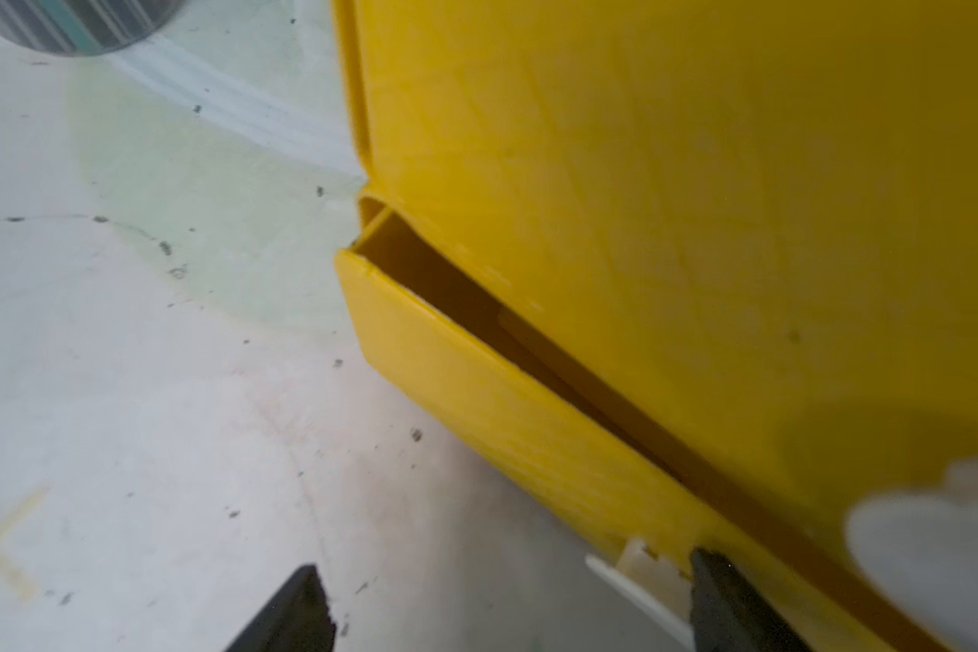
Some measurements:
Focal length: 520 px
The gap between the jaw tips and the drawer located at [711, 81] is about 83 millimeters.
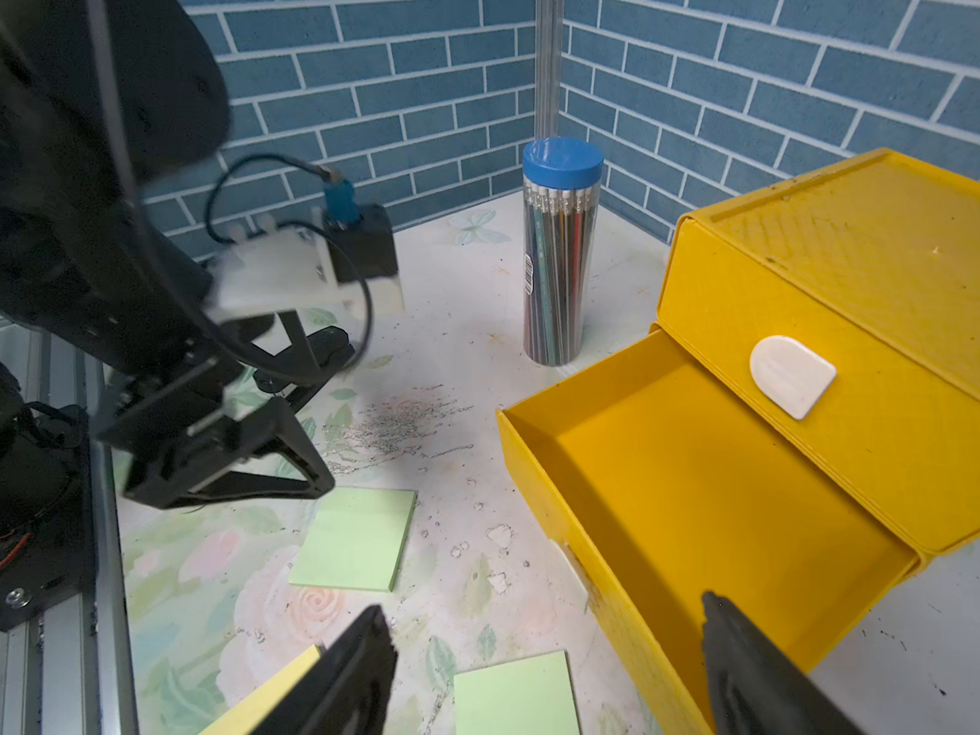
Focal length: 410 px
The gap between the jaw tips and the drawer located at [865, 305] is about 196 millimeters.
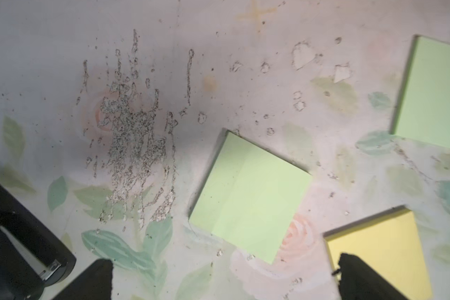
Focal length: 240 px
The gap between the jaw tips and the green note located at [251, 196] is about 103 millimeters.
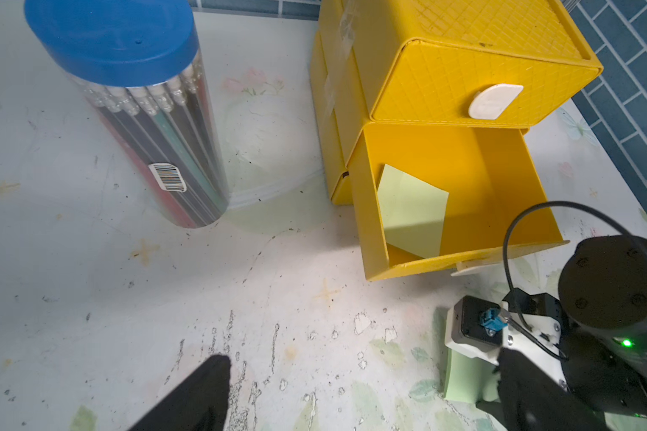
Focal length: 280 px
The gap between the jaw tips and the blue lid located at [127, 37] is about 173 millimeters.
